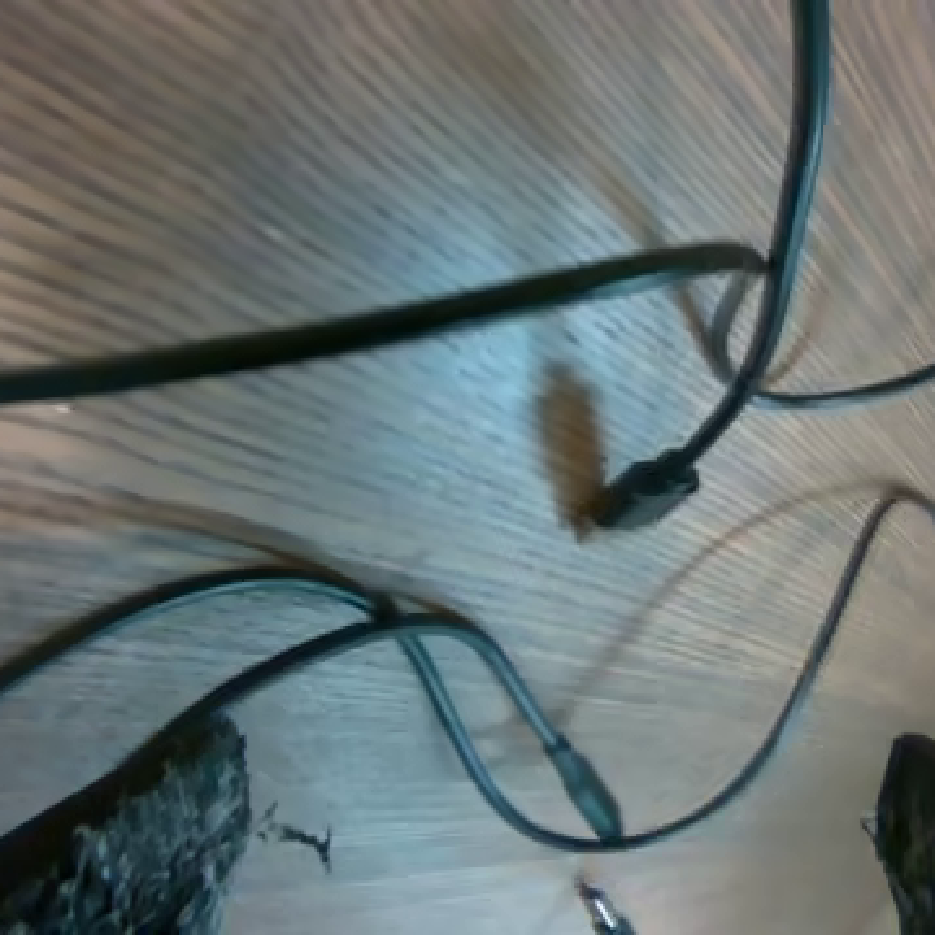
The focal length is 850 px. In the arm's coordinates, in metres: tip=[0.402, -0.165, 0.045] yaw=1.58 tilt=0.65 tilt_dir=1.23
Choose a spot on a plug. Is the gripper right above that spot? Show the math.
Plug: at (648, 486)
Going straight down, the gripper lands at: (350, 487)
Error right in the picture ~ 0.058 m
Error up in the picture ~ -0.023 m
Picture right, in the arm's axes = (cos(yaw), sin(yaw)) = (cos(1.58), sin(1.58)) = (-0.009, 1.000)
Picture up, in the arm's axes = (-sin(yaw), cos(yaw)) = (-1.000, -0.009)
Move = error right * picture right + error up * picture up = 0.058 * (-0.009, 1.000) + (-0.023) * (-1.000, -0.009) = (0.022, 0.058) m
Target = tip + move = (0.402, -0.165) + (0.022, 0.058) = (0.424, -0.107) m
Distance to move = sqrt(0.022**2 + 0.058**2) = 0.062 m
Lined up (within 0.02 m)? 0.062 >= 0.02, so no
